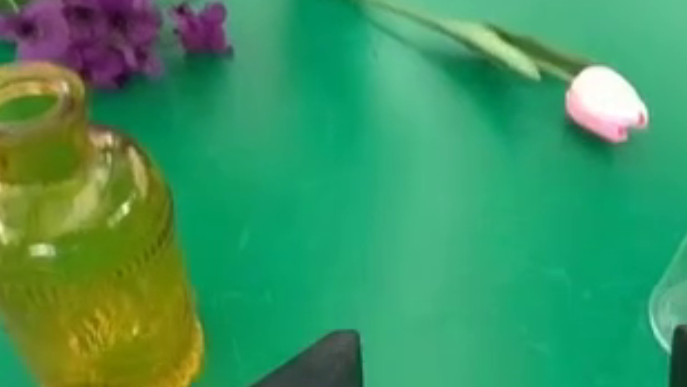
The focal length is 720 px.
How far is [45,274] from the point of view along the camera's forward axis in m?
0.222

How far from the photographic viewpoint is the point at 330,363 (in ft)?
0.298

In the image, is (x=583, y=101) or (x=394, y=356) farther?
(x=583, y=101)

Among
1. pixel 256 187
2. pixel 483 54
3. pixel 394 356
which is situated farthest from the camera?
pixel 483 54

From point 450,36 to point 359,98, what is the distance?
8.6cm

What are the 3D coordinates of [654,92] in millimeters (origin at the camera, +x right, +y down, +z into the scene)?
(197, -64, 438)

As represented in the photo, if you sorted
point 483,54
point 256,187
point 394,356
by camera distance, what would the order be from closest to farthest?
point 394,356
point 256,187
point 483,54

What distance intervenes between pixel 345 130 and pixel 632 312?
0.609 ft

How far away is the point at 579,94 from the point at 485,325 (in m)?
0.164

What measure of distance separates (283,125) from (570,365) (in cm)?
20.7

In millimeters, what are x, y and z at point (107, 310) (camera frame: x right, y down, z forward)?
(-73, 37, 236)

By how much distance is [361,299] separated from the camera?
321 millimetres

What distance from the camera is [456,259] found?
1.106ft

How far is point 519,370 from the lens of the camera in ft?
0.954

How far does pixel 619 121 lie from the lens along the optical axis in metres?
0.387

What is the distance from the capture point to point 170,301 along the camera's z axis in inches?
10.06

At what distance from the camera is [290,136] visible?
15.97 inches

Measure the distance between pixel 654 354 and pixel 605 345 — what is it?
0.022 m

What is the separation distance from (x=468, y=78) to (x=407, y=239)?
14.6 cm

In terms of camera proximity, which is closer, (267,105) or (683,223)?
(683,223)

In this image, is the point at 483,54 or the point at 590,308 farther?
the point at 483,54

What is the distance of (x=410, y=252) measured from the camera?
0.341 m

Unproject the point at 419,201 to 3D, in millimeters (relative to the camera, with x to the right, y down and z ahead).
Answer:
(39, 4, 367)
